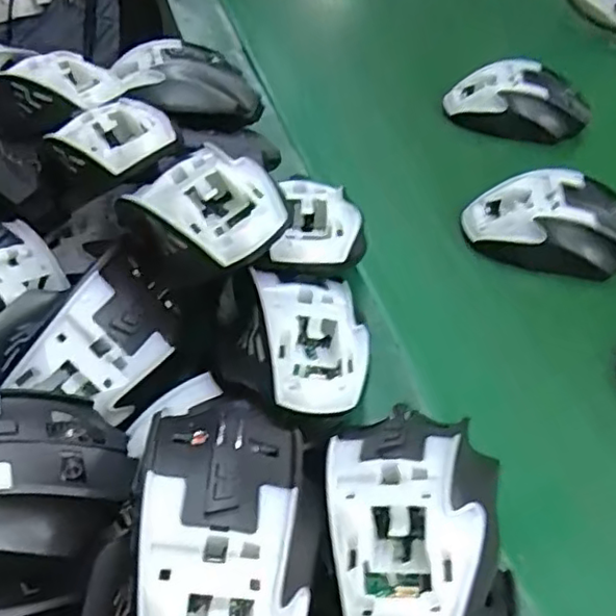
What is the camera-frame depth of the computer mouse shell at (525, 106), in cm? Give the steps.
Edge pixels: (444, 94), (589, 120)
Physical size across the line of sight ≈ 12.3 cm
Apparent size = √((589 − 444)² + (120 − 94)²) = 147 px
Focal length ≈ 660 px
Distance from the camera = focal length × physical size ÷ apparent size = 660 × 12.3 ÷ 147 = 55.2 cm
